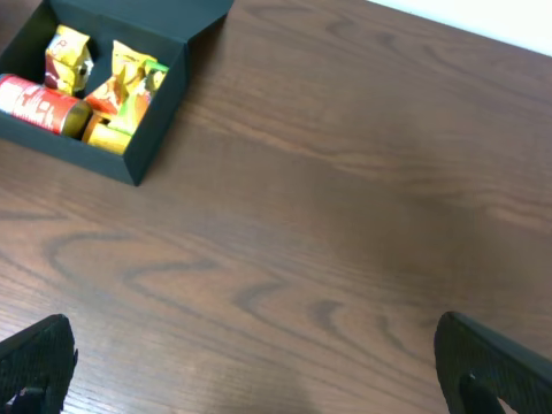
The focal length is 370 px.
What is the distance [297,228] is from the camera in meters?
0.487

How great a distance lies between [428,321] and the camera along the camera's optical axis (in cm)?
47.3

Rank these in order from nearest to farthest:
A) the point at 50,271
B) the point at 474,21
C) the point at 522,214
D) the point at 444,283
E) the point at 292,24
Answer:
the point at 50,271 < the point at 444,283 < the point at 522,214 < the point at 292,24 < the point at 474,21

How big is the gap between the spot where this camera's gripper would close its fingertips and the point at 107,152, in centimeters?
36.3

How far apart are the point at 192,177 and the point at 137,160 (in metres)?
0.078

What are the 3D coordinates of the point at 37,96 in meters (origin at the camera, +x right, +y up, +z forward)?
(-0.278, 0.129, 0.412)

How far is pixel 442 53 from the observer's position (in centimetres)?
64.8

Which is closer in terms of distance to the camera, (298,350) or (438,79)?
(298,350)

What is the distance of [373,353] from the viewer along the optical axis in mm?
447

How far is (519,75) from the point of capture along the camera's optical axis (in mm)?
659

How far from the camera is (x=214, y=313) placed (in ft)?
1.412

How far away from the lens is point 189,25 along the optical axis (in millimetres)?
578

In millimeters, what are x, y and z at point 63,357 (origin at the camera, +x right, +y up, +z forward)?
(-53, -38, 90)

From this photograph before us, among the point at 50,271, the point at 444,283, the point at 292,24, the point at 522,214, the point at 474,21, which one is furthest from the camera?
the point at 474,21

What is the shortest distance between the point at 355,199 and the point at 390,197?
1.98 inches

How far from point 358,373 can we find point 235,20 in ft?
1.791

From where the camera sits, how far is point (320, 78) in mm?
583

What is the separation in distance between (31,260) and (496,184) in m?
0.632

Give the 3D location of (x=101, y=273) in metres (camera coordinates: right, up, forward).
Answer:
(-0.204, -0.078, 0.422)

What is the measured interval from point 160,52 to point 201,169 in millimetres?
166

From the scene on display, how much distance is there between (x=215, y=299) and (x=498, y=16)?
662mm

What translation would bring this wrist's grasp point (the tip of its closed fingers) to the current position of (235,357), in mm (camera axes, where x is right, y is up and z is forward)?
(-39, -135, 323)

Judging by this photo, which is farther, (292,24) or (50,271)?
(292,24)

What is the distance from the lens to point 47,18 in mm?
466

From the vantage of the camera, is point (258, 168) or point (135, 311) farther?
point (258, 168)

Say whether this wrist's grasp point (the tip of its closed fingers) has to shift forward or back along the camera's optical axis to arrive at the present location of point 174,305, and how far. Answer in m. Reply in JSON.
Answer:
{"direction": "forward", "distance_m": 0.331}

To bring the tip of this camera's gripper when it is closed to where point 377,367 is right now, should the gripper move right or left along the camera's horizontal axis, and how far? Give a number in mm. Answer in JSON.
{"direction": "right", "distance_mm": 125}
